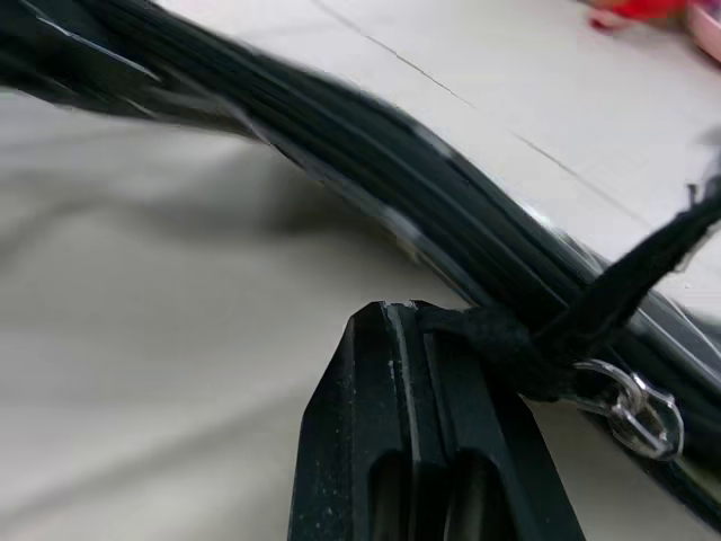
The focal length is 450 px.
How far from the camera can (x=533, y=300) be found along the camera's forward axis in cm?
7.4

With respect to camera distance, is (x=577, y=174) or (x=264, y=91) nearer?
(x=264, y=91)

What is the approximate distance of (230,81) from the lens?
10.4 centimetres

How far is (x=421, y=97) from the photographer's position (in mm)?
274

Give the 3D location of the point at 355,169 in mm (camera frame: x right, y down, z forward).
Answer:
(0, -21, 93)

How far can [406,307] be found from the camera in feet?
0.26

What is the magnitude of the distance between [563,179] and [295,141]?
0.18 meters

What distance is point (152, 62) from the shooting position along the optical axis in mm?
109

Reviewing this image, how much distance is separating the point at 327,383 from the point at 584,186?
209 millimetres

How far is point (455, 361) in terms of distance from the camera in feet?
0.22

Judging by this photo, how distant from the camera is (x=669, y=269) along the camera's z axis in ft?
0.21

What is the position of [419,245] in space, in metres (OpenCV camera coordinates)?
(0.013, -0.005, 0.088)

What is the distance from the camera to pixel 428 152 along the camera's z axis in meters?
0.09

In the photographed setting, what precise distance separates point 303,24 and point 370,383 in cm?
33.7

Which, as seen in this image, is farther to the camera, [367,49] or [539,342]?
[367,49]

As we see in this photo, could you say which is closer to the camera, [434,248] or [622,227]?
[434,248]

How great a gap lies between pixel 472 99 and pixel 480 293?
232mm
